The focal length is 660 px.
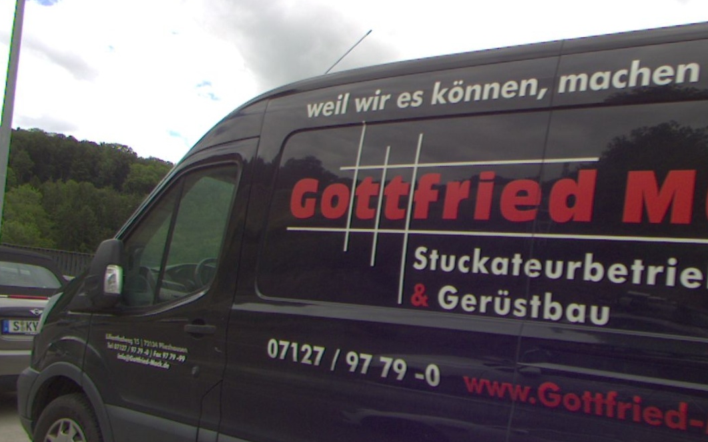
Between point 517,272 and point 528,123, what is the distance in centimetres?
52

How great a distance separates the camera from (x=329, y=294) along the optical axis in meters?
2.76

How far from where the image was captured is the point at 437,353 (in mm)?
2367

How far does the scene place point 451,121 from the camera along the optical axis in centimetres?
248

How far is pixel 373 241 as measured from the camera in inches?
101

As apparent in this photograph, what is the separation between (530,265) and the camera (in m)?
2.20

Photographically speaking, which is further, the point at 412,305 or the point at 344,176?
the point at 344,176

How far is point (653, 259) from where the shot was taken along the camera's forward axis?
1.93 metres

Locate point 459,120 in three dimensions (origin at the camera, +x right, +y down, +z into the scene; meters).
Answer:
(0.39, -0.36, 2.48)

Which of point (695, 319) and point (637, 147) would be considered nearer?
point (695, 319)

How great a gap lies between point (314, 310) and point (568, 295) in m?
1.09

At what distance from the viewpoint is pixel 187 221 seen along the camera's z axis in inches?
143

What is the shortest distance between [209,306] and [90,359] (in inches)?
35.9

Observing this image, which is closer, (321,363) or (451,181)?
(451,181)

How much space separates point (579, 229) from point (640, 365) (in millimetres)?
467

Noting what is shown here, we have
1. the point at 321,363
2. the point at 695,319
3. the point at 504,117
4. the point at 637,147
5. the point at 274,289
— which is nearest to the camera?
the point at 695,319

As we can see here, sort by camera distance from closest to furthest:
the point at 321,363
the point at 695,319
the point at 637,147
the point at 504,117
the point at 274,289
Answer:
the point at 695,319, the point at 637,147, the point at 504,117, the point at 321,363, the point at 274,289

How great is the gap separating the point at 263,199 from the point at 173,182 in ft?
2.59

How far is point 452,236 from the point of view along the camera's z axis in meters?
2.38

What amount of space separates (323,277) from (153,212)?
1366 millimetres

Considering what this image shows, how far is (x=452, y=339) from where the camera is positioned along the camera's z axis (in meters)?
2.36

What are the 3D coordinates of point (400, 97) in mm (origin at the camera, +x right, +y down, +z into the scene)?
(193, -476, 2727)

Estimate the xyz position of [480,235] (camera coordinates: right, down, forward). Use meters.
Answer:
(0.46, 0.05, 2.35)
